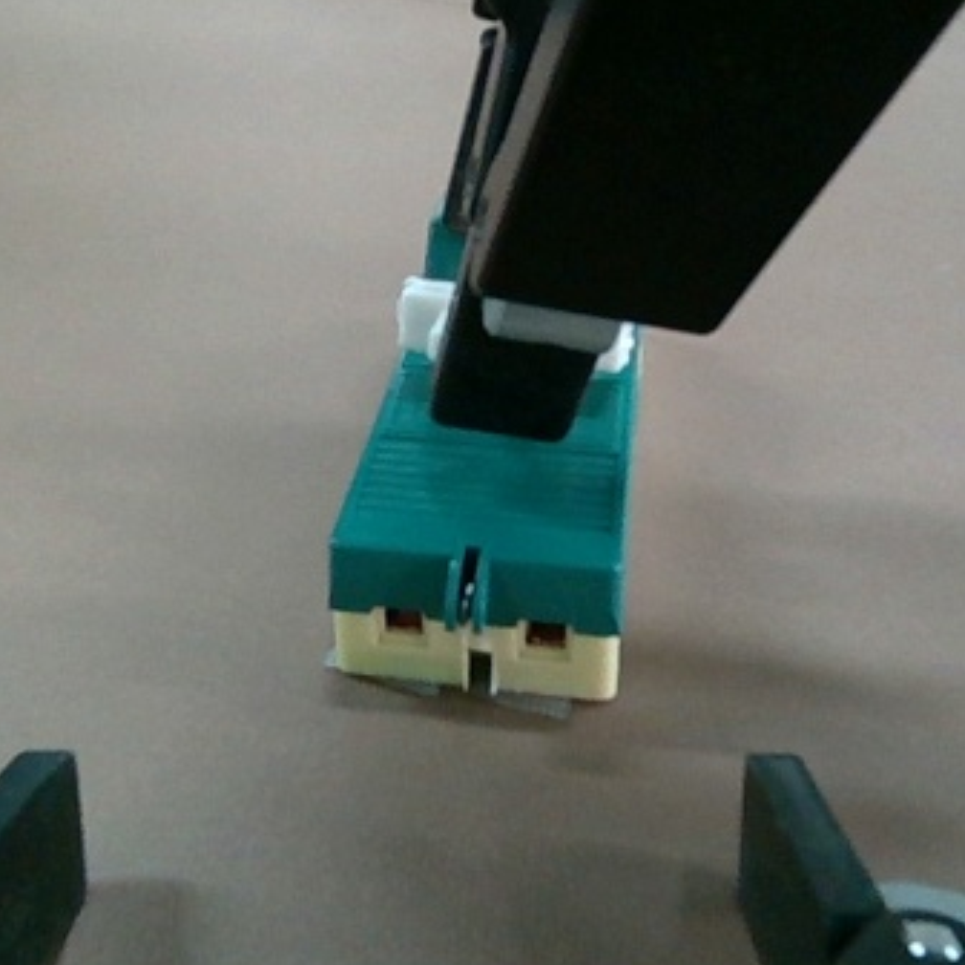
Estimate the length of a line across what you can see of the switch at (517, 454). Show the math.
Actual size ≈ 4.2 cm
Edges: (369, 442), (630, 464)
Apparent size = sqrt((630 - 369)^2 + (464 - 442)^2) = 262 px
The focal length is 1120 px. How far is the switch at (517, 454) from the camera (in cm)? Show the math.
Depth = focal length * actual size / apparent size = 1120 * 4.2 / 262 = 18.0 cm
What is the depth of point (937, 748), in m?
0.165
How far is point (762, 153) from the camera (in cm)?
11.4
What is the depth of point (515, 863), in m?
0.148
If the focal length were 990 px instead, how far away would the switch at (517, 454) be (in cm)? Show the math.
Depth = focal length * actual size / apparent size = 990 * 4.2 / 262 = 15.9 cm
